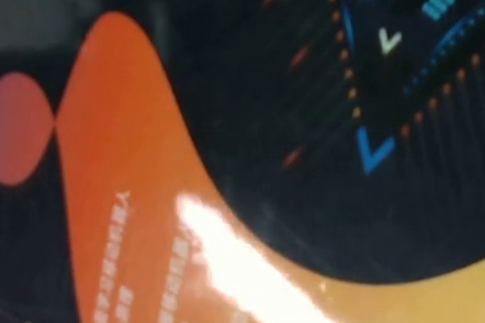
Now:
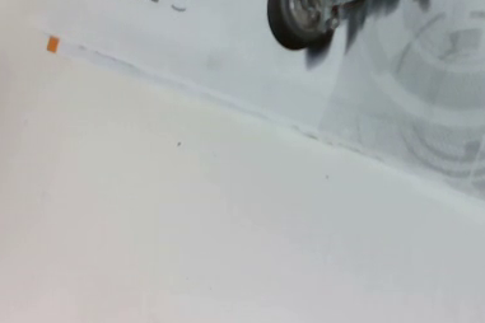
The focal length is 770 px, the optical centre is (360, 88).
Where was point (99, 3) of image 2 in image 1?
out of view
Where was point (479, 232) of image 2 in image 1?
out of view
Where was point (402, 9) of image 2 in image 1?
out of view
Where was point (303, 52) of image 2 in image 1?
out of view
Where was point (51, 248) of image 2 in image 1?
out of view
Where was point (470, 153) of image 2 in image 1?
out of view
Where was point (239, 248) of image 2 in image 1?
out of view
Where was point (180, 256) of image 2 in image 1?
out of view
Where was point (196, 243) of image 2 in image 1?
out of view
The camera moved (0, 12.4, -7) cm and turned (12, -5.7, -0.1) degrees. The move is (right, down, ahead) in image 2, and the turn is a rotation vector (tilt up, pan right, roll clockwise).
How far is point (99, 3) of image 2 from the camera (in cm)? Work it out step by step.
Match in image 1: out of view, so can't triangulate
Estimated depth ≈ 27.9 cm
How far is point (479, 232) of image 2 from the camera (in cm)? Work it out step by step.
Match in image 1: out of view, so can't triangulate
Estimated depth ≈ 22.8 cm
